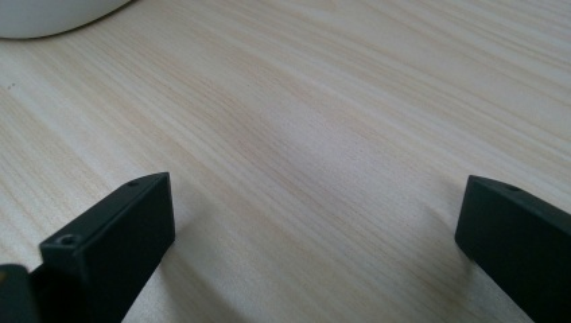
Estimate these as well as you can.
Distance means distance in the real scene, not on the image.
| spatial distance the spot at (528, 86) to the spot at (457, 137) | 5 centimetres |
| spatial distance the spot at (167, 263) to the spot at (178, 156) | 4 centimetres |
| spatial distance the spot at (90, 28) to the spot at (229, 241) | 13 centimetres |
| camera-to-spot at (167, 263) distance | 9 centimetres |
| depth margin the spot at (90, 28) over the spot at (457, 137) | 3 centimetres |
| the spot at (268, 253) vs the spot at (528, 86) farther | the spot at (528, 86) |
